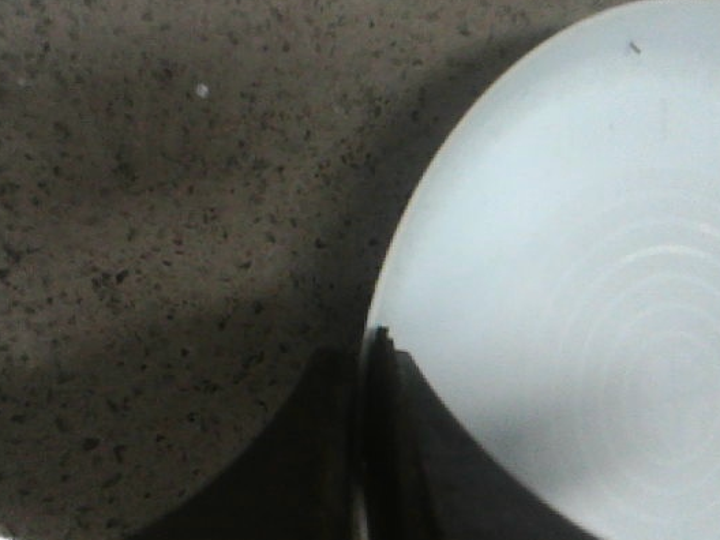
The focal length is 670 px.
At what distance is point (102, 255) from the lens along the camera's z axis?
0.138m

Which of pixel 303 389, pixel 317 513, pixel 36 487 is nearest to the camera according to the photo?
pixel 317 513

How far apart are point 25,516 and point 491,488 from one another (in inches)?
3.81

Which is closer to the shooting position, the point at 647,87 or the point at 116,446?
the point at 116,446

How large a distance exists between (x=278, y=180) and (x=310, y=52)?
0.032m

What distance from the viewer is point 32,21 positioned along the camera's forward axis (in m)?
0.136

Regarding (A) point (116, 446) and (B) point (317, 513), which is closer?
(B) point (317, 513)

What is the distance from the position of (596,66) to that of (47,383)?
0.464ft

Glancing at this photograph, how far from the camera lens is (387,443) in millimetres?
95

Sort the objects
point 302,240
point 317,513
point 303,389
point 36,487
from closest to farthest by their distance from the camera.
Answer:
point 317,513
point 303,389
point 36,487
point 302,240

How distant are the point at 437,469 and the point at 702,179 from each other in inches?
5.34

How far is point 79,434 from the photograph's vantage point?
134 millimetres

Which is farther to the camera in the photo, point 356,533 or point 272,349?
point 272,349

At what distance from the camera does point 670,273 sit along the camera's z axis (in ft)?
0.571

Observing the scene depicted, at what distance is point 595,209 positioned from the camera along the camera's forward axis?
6.58 inches

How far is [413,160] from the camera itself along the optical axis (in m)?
0.165

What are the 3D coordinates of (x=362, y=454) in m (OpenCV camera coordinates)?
(0.000, 0.031, 0.115)

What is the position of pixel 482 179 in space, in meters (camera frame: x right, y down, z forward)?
(0.028, -0.021, 0.155)

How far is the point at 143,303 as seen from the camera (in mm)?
140

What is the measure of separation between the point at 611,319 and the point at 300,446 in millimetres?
109

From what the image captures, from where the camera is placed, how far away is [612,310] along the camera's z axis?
0.554ft

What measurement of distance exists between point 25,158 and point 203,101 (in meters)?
0.038

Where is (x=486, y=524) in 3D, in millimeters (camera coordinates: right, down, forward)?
(13, 26, 69)
